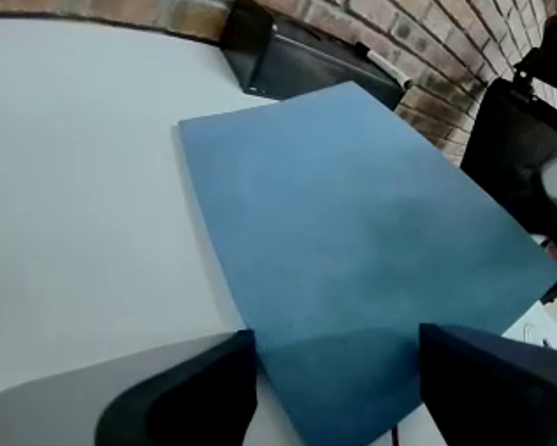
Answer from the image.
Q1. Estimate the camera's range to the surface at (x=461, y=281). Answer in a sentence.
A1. The z-distance from the camera to the surface at (x=461, y=281) is 10.0 centimetres.

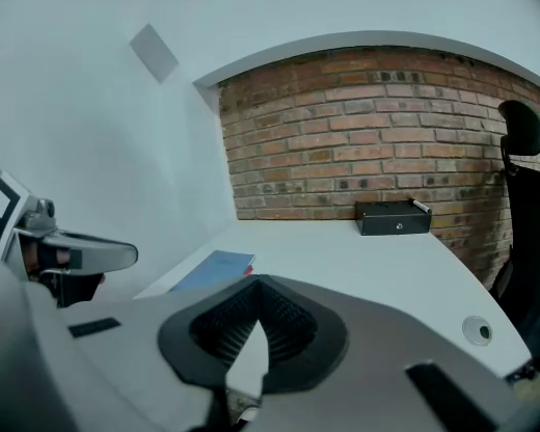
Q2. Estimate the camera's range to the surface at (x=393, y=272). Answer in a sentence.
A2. The z-distance from the camera to the surface at (x=393, y=272) is 30.8 centimetres.

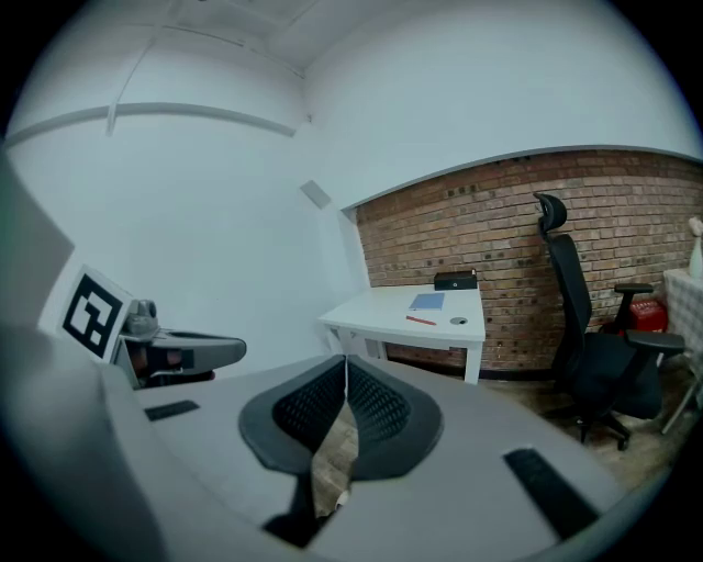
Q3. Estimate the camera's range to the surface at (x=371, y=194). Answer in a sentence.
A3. The z-distance from the camera to the surface at (x=371, y=194) is 102.1 centimetres.

